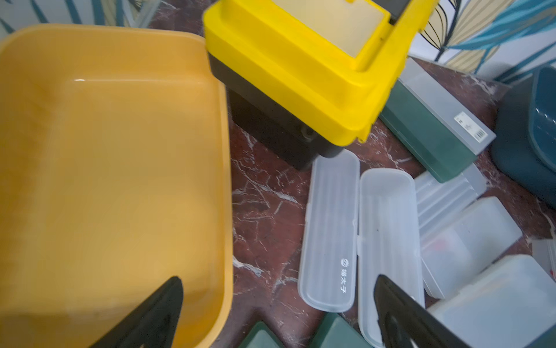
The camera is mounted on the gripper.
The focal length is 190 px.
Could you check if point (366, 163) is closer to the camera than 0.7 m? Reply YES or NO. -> YES
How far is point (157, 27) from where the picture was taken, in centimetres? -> 35.6 cm
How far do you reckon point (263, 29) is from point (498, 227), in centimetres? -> 45.0 cm
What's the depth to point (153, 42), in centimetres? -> 26.7 cm
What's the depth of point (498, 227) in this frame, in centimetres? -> 31.8 cm
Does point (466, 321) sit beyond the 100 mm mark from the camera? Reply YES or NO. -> YES
